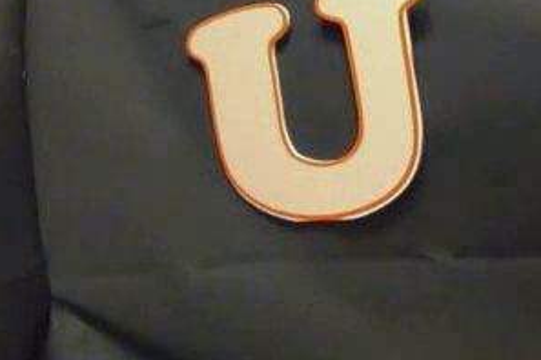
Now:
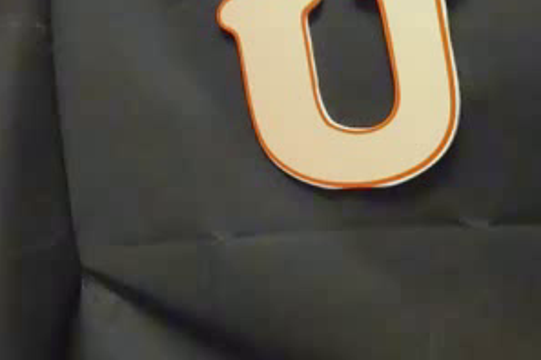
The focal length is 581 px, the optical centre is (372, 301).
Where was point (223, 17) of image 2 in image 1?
[191, 45]
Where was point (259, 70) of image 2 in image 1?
[226, 100]
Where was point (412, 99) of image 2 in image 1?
[376, 130]
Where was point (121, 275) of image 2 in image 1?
[90, 304]
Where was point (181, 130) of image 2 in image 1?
[150, 159]
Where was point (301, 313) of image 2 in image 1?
[267, 343]
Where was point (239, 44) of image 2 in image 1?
[207, 73]
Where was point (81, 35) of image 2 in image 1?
[54, 62]
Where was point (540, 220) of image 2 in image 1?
[503, 252]
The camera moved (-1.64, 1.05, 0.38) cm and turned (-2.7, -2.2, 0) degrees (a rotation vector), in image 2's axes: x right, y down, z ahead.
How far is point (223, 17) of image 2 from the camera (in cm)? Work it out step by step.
Match in image 1: (191, 45)
Lens distortion: too large to triangulate
Estimated depth ≈ 71.2 cm
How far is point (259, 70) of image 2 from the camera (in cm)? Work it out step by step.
Match in image 1: (226, 100)
Lens distortion: too large to triangulate
Estimated depth ≈ 72.2 cm
